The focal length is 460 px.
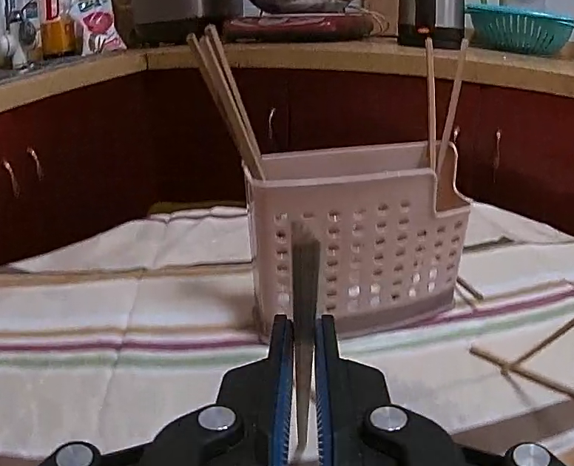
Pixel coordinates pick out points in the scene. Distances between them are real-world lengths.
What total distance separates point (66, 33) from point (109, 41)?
14.6 cm

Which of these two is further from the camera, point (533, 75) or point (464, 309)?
point (533, 75)

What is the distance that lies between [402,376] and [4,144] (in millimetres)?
705

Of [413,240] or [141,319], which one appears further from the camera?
[141,319]

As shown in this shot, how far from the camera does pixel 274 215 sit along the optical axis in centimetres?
31.5

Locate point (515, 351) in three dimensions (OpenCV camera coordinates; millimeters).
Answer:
(193, 103, 344)

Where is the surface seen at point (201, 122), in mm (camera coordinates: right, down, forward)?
(-188, -241, 967)

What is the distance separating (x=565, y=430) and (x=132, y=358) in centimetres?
34.4

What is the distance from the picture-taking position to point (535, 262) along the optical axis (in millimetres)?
456

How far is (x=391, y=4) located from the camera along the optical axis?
112.4 centimetres

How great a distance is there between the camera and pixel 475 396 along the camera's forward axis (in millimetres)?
306

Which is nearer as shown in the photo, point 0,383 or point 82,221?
point 0,383

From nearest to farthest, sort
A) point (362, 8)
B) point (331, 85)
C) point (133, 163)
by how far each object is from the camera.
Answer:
1. point (331, 85)
2. point (133, 163)
3. point (362, 8)

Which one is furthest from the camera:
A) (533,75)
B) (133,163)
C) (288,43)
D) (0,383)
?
(133,163)

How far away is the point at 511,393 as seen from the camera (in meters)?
0.30

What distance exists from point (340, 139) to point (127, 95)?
47.5cm

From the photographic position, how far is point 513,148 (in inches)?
28.10

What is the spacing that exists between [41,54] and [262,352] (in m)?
1.19

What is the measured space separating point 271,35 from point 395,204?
73.5cm

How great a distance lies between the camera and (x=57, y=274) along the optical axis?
1.558 ft

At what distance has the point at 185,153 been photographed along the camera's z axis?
1.02m

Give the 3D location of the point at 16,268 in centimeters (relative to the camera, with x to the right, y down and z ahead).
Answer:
(-33.3, 4.6, 48.9)

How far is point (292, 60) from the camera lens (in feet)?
2.66
